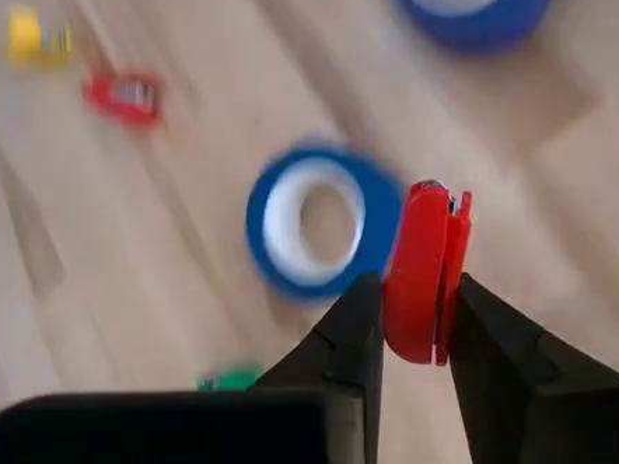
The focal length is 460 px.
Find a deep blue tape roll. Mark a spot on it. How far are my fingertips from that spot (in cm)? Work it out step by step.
Where the fingertips would meet: at (419, 290), depth ≈ 10.9 cm
Deep blue tape roll: at (315, 164), depth ≈ 17.4 cm
Ahead = object depth - fingertip depth = 17.4 - 10.9 = 6.5 cm
Right of the fingertips ≈ -3.3 cm
Down from the fingertips ≈ -3.7 cm
Straight-line distance = √(ahead² + right² + down²) = √(6.5² + (-3.3)² + (-3.7)²) = 8.2 cm
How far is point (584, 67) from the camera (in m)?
0.161
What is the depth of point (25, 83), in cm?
27.8
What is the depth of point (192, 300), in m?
0.224
